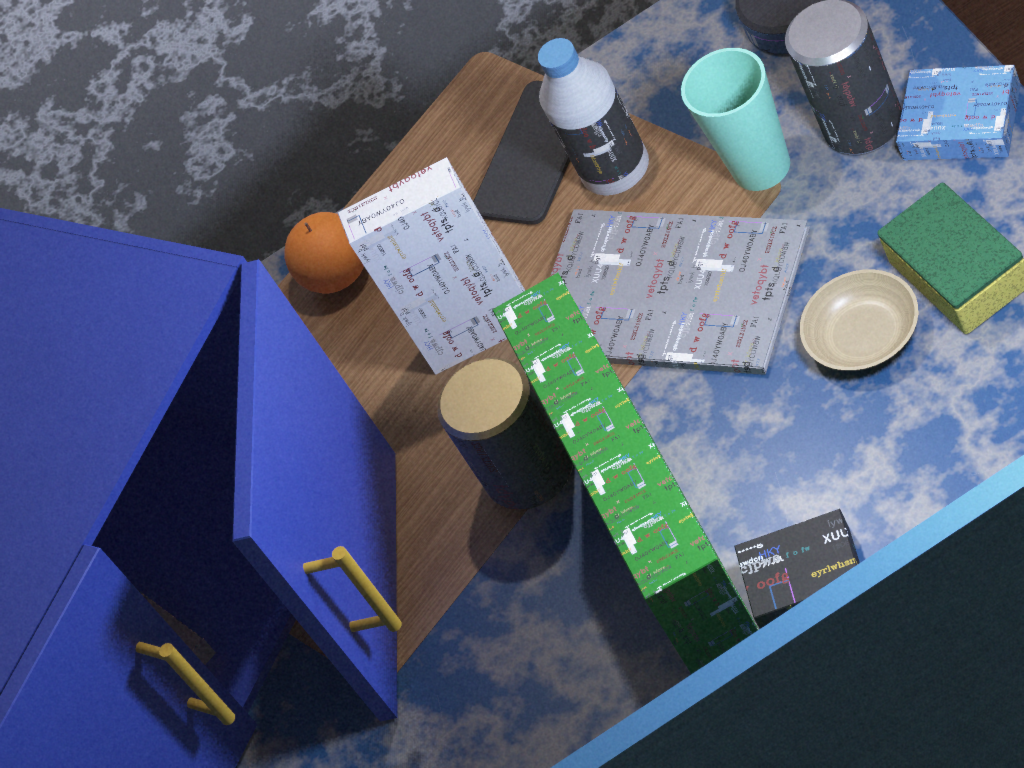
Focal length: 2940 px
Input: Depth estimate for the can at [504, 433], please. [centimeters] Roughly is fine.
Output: 219 centimetres
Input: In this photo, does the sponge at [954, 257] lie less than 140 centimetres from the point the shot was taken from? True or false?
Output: False
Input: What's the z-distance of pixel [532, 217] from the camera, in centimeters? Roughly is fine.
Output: 243 centimetres
